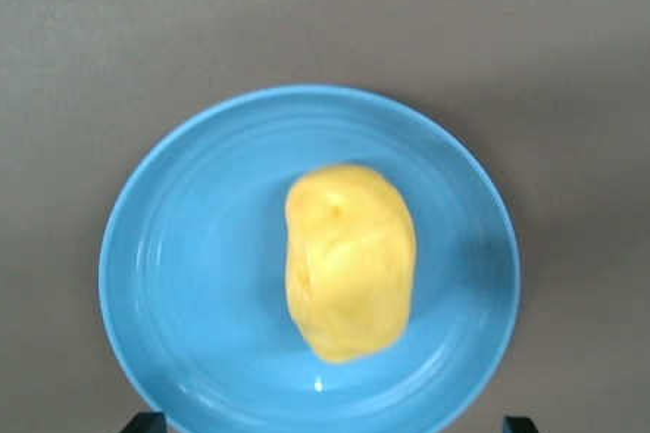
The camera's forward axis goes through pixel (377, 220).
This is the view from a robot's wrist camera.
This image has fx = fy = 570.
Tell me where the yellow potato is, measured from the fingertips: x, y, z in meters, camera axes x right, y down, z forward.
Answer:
(0.000, -0.052, 0.073)
